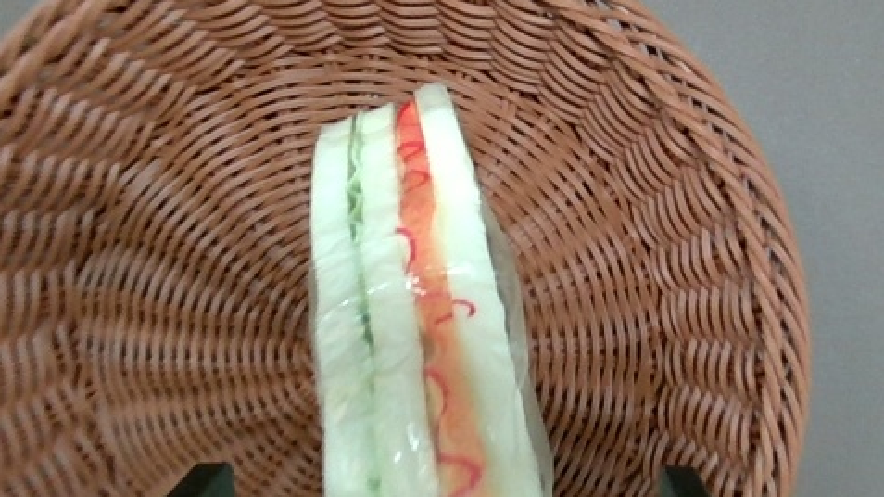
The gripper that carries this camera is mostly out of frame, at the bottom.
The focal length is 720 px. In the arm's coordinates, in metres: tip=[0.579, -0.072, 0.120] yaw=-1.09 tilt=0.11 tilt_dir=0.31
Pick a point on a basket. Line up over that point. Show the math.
Basket: at (112, 182)
Where the gripper would land: (452, 477)
Error right in the image ≈ -0.127 m
Error up in the image ≈ 0.072 m
Image right, in the arm's axes = (cos(yaw), sin(yaw)) = (cos(-1.09), sin(-1.09)) = (0.462, -0.887)
Image up, in the arm's axes = (-sin(yaw), cos(yaw)) = (0.887, 0.462)
Move = error right * image right + error up * image up = -0.127 * (0.462, -0.887) + 0.072 * (0.887, 0.462) = (0.005, 0.146) m
Target = tip + move = (0.579, -0.072) + (0.005, 0.146) = (0.584, 0.074) m
Distance to move = sqrt(0.005^2 + 0.146^2) = 0.146 m
Lined up to begin with (within 0.02 m)? 0.146 >= 0.02, so no
